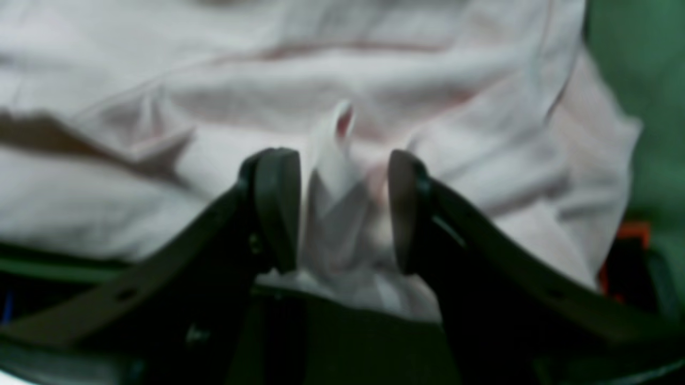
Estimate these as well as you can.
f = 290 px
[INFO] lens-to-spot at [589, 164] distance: 133 mm
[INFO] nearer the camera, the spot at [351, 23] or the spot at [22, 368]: the spot at [22, 368]
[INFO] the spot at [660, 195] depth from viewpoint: 149 mm
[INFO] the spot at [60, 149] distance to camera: 149 mm
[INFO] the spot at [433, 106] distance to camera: 139 mm
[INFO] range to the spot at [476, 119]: 134 mm
